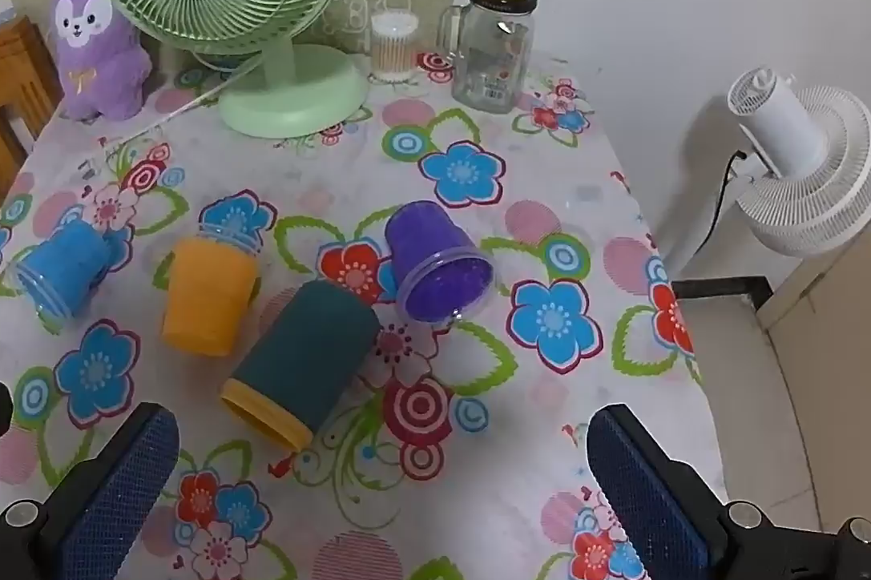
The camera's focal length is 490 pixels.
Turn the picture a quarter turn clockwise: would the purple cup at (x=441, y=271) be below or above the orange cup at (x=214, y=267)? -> below
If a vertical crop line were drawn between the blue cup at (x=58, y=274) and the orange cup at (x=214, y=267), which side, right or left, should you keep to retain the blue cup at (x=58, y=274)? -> left
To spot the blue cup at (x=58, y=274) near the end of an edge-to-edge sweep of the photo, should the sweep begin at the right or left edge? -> right
